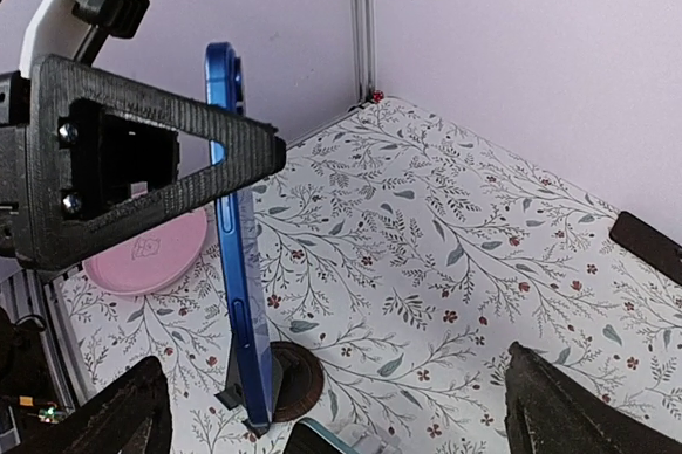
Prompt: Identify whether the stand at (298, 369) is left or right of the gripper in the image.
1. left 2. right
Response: 1

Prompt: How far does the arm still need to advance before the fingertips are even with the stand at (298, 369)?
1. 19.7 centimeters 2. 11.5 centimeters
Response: 1

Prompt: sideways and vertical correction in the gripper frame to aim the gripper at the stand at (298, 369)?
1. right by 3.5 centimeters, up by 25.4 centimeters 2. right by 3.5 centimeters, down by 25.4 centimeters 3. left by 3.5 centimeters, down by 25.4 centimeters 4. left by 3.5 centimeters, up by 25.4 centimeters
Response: 3

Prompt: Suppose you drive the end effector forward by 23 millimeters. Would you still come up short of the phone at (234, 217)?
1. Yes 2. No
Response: 1

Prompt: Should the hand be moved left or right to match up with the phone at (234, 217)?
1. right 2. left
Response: 2

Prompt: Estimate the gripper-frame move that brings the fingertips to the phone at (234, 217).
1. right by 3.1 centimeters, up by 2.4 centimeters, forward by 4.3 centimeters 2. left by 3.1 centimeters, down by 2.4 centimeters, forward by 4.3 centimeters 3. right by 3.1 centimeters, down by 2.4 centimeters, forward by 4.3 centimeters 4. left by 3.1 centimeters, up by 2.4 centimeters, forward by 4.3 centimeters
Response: 4

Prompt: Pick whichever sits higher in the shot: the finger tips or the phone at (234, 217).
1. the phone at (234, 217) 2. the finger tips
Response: 1

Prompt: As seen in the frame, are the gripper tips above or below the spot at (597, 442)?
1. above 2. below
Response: 1

